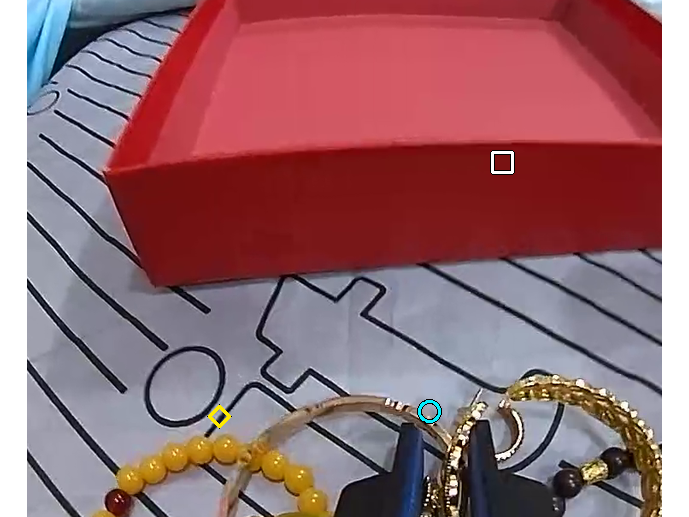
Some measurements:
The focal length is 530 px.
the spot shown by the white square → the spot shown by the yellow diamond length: 10.6cm
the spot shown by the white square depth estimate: 14.1cm
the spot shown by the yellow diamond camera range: 14.0cm
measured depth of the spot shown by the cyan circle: 13.7cm
